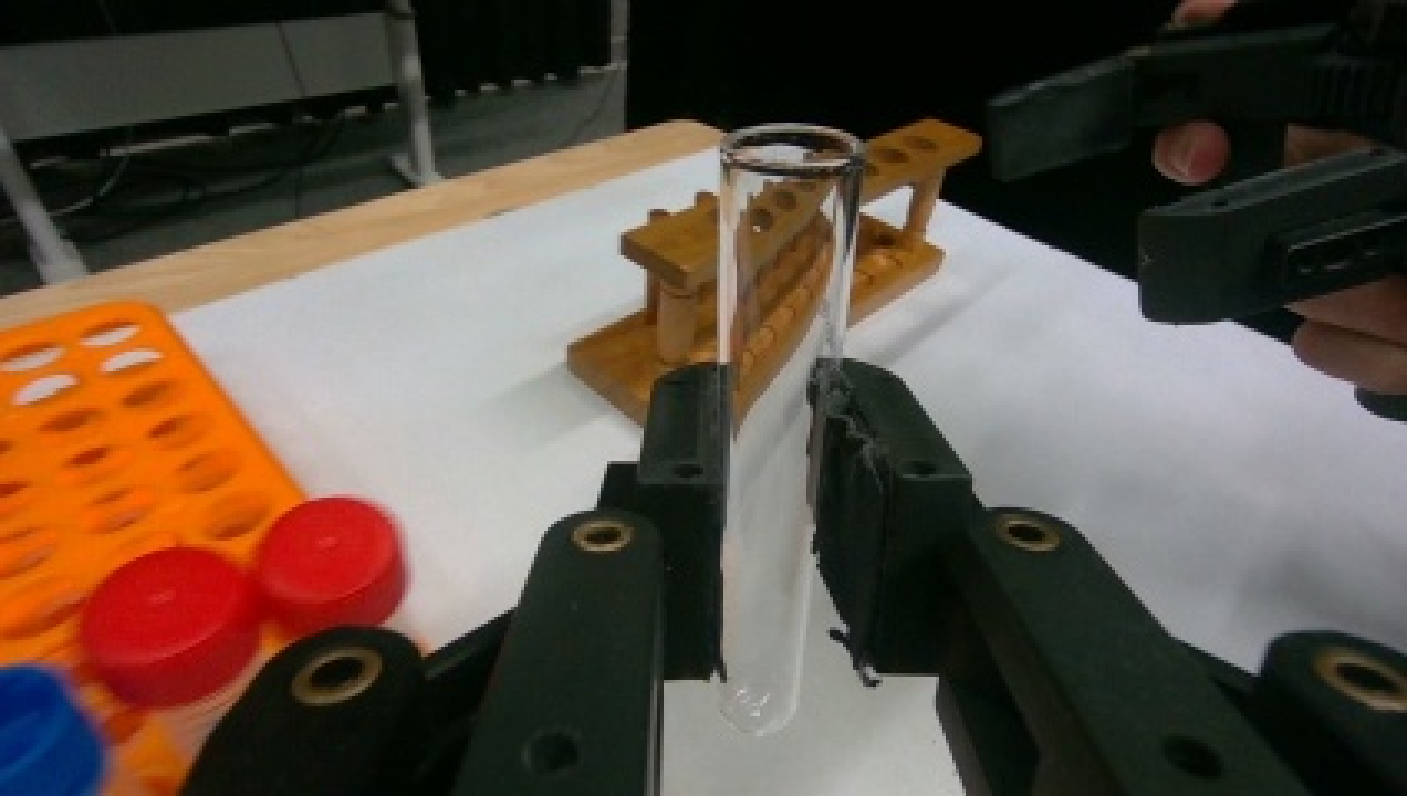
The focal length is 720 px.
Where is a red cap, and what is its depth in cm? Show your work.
Pixel: (167, 628)
Opposite edges: (146, 554), (194, 699)
Span in pixels = √((194 - 146)² + (699 - 554)²) = 153 px
Physical span ≈ 2.2 cm
Distance = focal length × physical span / span in pixels = 720 × 2.2 / 153 = 10.4 cm
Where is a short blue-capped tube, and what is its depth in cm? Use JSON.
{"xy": [51, 741], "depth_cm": 8.7}
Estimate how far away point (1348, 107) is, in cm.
17.9
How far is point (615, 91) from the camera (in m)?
2.489
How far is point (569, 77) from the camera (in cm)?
248.3
